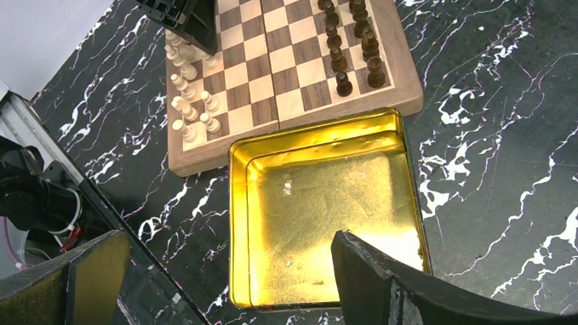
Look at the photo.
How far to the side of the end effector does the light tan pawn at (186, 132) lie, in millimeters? 59 millimeters left
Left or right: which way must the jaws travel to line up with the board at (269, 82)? Right
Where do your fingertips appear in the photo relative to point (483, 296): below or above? Above
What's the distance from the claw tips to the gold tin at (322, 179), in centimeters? 25.5 centimeters
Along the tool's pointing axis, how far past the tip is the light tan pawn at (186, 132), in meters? 0.252 meters
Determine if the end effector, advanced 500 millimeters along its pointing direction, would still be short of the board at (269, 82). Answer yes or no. No
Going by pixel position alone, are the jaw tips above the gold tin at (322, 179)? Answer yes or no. No
